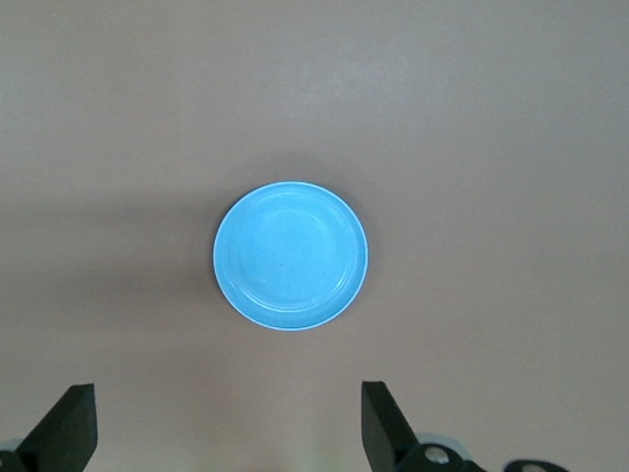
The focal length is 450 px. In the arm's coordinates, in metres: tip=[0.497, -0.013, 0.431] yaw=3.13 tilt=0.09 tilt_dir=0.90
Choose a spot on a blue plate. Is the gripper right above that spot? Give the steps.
Blue plate: pixel (289, 255)
Spot straight below the gripper: (265, 210)
Gap right in the picture ≈ 0.032 m
Gap up in the picture ≈ -0.061 m
Picture right, in the arm's axes = (cos(yaw), sin(yaw)) = (cos(3.13), sin(3.13)) = (-1.000, 0.012)
Picture up, in the arm's axes = (-sin(yaw), cos(yaw)) = (-0.012, -1.000)
Move = gap right × picture right + gap up × picture up = 0.032 × (-1.000, 0.012) + (-0.061) × (-0.012, -1.000) = (-0.031, 0.061) m
Goal = tip + move = (0.497, -0.013) + (-0.031, 0.061) = (0.466, 0.048) m
Distance to move = √((-0.031)² + 0.061²) = 0.068 m
Lined up (within 0.02 m)? 0.068 ≥ 0.02, so no
